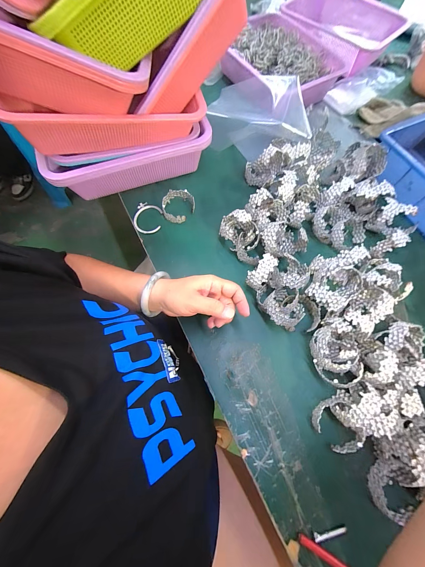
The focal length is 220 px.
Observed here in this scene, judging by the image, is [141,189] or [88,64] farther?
[141,189]

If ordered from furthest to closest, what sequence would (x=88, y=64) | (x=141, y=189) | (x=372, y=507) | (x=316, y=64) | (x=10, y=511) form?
(x=316, y=64) → (x=141, y=189) → (x=372, y=507) → (x=88, y=64) → (x=10, y=511)

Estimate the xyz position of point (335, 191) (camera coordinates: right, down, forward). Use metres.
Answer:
(0.229, -0.172, 0.411)

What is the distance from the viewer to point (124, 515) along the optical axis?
148 millimetres

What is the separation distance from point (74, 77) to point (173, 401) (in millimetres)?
393

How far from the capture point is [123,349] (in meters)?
0.229

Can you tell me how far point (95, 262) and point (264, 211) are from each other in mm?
287

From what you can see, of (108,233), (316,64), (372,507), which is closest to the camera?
(372,507)

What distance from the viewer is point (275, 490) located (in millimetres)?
287

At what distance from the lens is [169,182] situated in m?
0.464

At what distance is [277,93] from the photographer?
0.468 m

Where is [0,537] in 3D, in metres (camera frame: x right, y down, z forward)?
(-0.107, 0.128, 0.111)

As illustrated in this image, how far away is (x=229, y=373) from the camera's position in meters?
0.337

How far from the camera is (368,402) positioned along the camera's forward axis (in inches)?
10.78

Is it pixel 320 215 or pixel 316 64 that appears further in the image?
pixel 316 64

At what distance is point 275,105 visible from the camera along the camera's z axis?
482 mm

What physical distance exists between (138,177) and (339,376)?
480 millimetres

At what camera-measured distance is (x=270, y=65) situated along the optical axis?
1.707 feet

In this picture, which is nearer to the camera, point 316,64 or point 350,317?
point 350,317

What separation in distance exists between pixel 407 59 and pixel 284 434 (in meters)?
1.013

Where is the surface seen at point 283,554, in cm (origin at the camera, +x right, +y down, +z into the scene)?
(11.0, 41.7, 34.0)

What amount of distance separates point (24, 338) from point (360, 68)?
0.920 metres

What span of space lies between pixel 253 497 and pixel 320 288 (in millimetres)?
402
